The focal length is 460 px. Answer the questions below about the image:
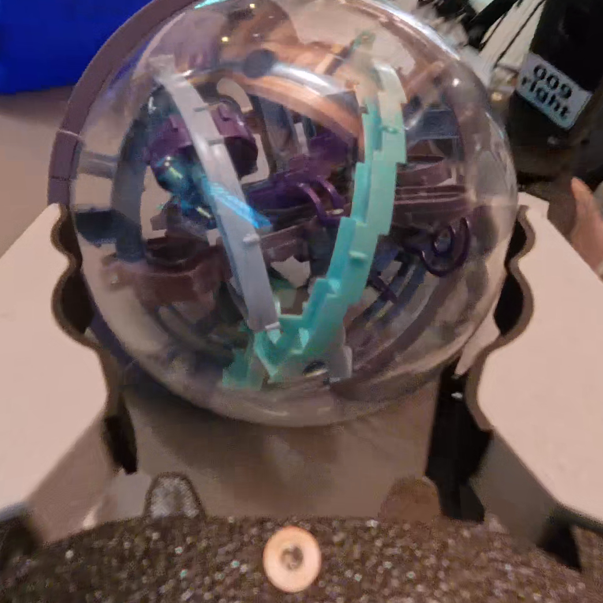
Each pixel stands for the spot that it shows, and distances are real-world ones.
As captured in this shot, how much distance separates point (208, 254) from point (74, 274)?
37mm

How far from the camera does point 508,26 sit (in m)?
3.880

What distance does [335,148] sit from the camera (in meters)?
0.119

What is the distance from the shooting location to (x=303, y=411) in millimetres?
142

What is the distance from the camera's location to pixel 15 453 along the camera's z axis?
67 mm

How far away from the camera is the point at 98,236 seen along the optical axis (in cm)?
13.3

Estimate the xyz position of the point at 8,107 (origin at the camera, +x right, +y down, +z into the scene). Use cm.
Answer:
(-18.1, -12.2, 27.0)

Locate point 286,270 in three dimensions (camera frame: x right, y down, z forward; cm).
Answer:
(-0.4, -1.0, 12.5)

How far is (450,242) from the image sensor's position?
0.434ft

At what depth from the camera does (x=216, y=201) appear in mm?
112

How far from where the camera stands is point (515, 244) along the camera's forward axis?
4.64 inches

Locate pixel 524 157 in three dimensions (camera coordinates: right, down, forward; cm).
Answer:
(11.3, -7.6, 22.9)

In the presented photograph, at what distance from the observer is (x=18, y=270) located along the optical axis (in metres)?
0.098
